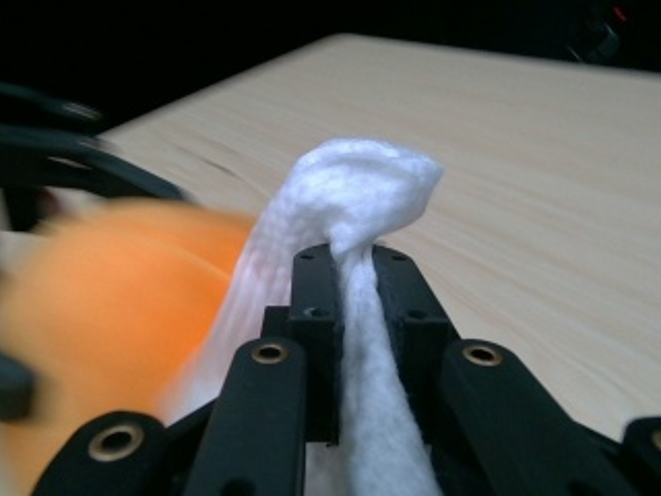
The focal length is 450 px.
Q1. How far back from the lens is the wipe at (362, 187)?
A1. The wipe at (362, 187) sits about 0.115 m away.

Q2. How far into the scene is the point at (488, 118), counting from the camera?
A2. It's 0.397 m away.

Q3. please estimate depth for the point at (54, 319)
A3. Around 0.103 m.

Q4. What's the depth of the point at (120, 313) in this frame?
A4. Close to 0.104 m.

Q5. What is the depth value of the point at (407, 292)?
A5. The depth is 0.085 m.

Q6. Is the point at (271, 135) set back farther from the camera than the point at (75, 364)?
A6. yes

